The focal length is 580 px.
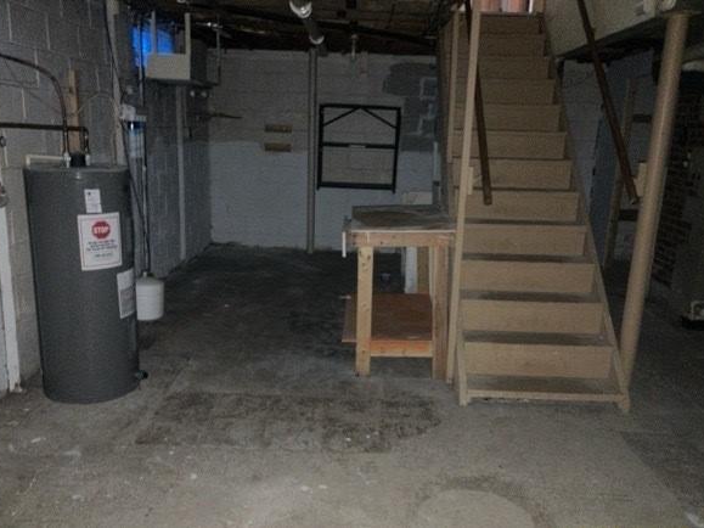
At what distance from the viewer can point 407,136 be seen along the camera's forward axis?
6.82 m

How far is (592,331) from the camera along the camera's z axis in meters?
3.42

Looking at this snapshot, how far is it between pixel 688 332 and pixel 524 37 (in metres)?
2.68

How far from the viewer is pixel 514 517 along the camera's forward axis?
7.31ft

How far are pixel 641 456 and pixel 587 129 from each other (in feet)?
16.0

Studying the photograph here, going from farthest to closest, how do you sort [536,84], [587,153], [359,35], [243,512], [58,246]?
[587,153], [359,35], [536,84], [58,246], [243,512]

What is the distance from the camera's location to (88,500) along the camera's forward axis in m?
2.25

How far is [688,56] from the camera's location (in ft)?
11.8

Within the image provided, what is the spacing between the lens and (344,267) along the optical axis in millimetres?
6211

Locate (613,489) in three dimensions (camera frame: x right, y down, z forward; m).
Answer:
(1.08, 0.93, 2.42)

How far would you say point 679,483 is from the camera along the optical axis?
8.12ft

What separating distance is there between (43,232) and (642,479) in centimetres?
294

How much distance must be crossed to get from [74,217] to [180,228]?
10.6 feet

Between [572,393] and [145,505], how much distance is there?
7.07 ft

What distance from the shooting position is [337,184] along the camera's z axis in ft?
22.6

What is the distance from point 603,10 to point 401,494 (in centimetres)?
363

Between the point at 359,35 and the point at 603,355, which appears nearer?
the point at 603,355

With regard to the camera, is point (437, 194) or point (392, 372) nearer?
point (392, 372)

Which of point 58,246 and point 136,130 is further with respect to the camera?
point 136,130

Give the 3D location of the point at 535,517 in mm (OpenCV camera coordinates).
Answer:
(701, 968, 2231)

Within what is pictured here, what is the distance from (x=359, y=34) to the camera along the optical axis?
521cm

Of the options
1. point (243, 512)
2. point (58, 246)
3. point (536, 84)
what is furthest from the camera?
point (536, 84)

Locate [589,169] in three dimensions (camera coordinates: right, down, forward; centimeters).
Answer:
(276, -110, 681)
